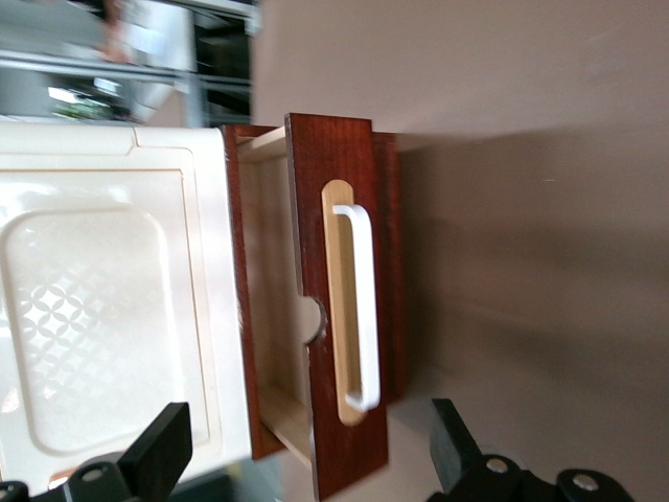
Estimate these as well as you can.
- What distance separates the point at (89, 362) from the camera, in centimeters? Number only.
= 34.3
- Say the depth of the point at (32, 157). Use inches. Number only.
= 12.0
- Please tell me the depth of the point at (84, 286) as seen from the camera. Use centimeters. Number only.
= 33.4
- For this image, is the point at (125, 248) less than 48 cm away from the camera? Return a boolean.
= True
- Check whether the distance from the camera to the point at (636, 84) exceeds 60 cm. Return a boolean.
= False
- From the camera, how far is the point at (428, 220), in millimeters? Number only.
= 447
